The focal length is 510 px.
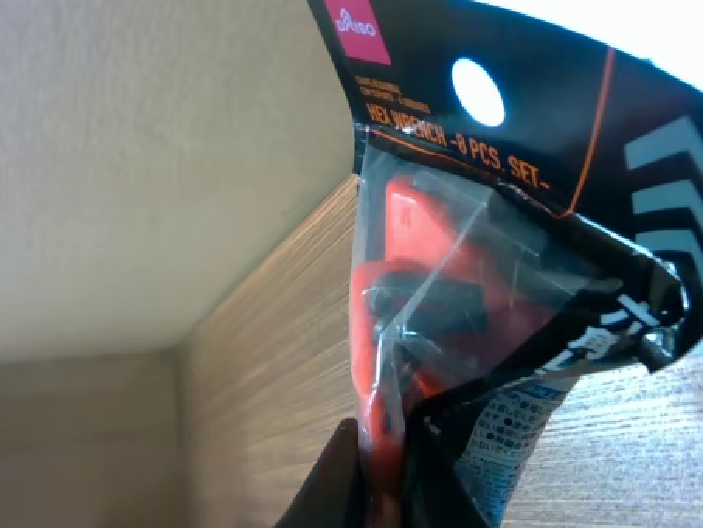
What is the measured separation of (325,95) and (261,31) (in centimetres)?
5.5

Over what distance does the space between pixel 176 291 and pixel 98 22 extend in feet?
1.22

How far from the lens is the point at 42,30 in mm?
208

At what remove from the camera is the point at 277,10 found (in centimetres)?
21.2

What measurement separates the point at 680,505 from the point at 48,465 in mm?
763

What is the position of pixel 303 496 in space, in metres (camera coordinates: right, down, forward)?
(-0.006, 0.030, 0.066)

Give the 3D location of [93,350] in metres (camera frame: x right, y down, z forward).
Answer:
(-0.363, 0.122, 0.737)

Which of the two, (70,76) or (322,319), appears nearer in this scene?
(70,76)

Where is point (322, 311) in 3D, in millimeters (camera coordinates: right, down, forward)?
(-21, 35, 374)

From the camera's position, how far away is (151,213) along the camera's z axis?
373mm

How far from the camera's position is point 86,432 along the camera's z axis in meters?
0.72

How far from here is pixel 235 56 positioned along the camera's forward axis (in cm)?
23.5

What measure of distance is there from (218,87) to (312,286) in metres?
0.17

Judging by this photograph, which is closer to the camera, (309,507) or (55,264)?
(309,507)

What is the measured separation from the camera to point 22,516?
0.67m

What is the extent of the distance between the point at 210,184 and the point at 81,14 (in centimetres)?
14.8

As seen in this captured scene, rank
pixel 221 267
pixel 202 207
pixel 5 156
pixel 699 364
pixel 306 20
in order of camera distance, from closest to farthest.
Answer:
pixel 699 364 < pixel 306 20 < pixel 5 156 < pixel 202 207 < pixel 221 267

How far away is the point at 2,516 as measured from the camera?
2.159 ft

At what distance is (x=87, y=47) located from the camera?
0.22 metres

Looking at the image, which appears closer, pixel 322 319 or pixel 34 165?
pixel 34 165

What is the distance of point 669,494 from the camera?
160 millimetres

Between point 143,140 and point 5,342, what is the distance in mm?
476

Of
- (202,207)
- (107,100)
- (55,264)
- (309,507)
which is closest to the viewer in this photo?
(309,507)
